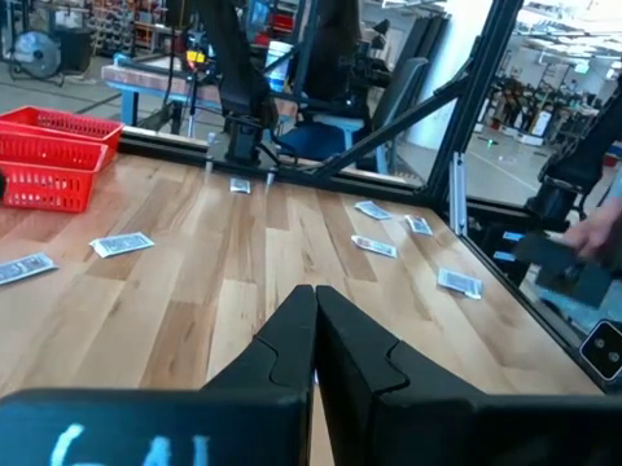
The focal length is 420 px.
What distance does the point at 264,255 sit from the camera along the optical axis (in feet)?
1.643

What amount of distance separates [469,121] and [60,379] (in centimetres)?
73.0

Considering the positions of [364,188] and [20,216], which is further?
[364,188]

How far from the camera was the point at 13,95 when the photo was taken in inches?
123.46

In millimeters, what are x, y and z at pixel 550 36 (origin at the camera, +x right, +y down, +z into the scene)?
(1978, -1632, 3619)

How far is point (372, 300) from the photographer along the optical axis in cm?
46.6

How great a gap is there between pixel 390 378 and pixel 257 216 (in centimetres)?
54.8

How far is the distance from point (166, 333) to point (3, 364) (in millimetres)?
114

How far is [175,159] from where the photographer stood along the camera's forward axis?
2.414 feet

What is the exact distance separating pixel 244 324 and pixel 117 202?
0.280m

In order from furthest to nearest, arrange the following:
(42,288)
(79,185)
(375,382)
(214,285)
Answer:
(79,185), (214,285), (42,288), (375,382)

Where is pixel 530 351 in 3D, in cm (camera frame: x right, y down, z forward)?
(22.7, 12.3, 44.8)

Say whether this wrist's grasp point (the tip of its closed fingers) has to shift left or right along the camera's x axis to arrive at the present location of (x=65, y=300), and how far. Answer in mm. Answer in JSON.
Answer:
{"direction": "left", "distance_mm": 212}

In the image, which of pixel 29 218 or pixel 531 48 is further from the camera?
pixel 531 48

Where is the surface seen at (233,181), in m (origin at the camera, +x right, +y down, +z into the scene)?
(-0.132, -0.087, 0.708)

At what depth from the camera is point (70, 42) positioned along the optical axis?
11.807 ft

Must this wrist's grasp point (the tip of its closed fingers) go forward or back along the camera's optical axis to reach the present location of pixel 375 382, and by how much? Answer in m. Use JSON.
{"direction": "back", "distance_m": 0.048}

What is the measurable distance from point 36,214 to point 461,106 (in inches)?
26.76

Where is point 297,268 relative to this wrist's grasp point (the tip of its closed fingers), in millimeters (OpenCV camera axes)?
(-19, 22, 384)

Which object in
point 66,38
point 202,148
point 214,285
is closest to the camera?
point 214,285

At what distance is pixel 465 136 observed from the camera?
2.537ft

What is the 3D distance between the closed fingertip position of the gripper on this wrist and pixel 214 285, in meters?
0.328

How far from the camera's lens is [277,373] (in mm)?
61

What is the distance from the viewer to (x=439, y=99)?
0.745m

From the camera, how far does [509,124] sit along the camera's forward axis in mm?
3857

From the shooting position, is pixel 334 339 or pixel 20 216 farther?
pixel 20 216

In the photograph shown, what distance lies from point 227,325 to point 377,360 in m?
0.318
